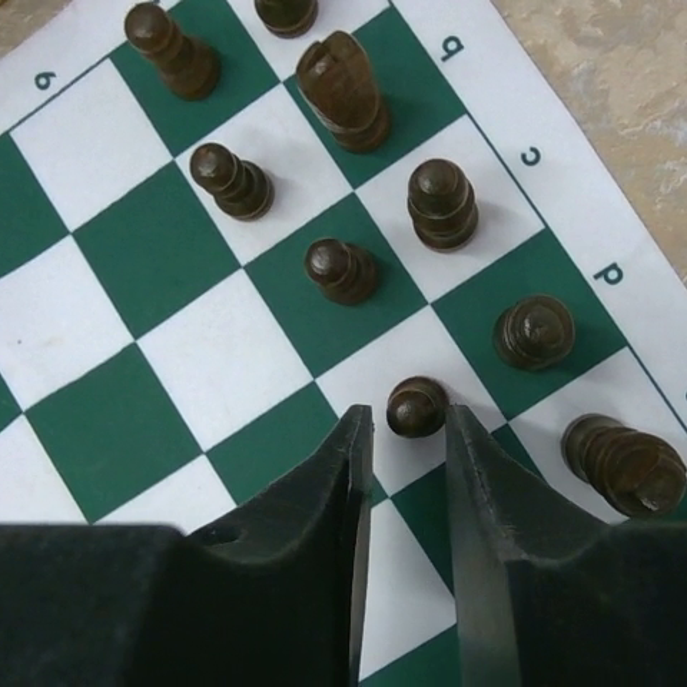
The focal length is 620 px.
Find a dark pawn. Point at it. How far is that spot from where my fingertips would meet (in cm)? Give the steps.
Where the fingertips would meet: at (408, 417), depth ≈ 15.0 cm
Dark pawn: at (417, 407), depth ≈ 15.3 cm
Forward = object depth - fingertip depth = 15.3 - 15.0 = 0.3 cm
Right of the fingertips ≈ 0.2 cm
Down from the fingertips ≈ -0.2 cm
Distance = √(forward² + right² + down²) = √(0.3² + 0.2² + (-0.2)²) = 0.4 cm
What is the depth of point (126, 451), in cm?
17.2
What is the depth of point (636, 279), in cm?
15.9
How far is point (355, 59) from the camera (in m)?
0.134
